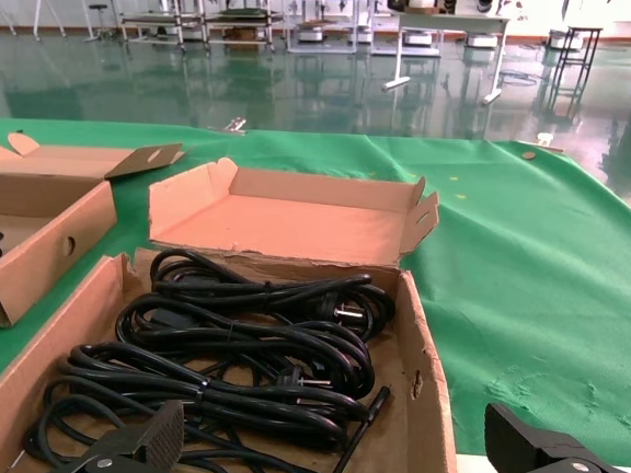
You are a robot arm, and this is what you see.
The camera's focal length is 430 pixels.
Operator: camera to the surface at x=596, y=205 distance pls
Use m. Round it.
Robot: ~0.5 m
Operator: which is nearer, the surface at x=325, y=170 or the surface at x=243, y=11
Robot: the surface at x=325, y=170
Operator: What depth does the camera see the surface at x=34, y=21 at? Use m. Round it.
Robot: ~5.2 m
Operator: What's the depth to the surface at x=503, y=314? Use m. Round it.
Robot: ~0.4 m
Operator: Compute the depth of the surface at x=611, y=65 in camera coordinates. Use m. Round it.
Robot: ~4.0 m
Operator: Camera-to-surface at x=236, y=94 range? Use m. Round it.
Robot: ~3.5 m
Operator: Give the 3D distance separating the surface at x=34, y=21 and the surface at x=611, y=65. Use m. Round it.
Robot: ~6.5 m
